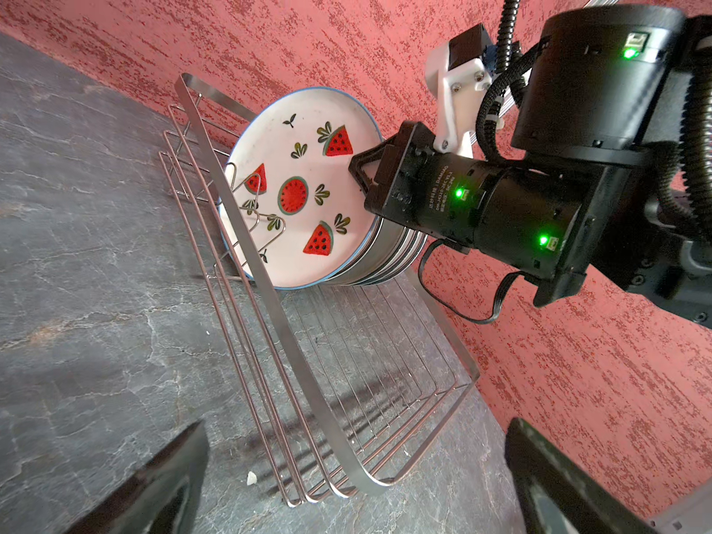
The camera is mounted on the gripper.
Q: Out of the point at (63,125) and the point at (691,390), which is closer in?
A: The point at (63,125)
Q: Looking at this photo, what's the depth of the point at (95,241)?
A: 0.257 metres
Q: If you stretched a string from the point at (138,183) straight to the point at (579,386), how long would it be?
A: 0.857 metres
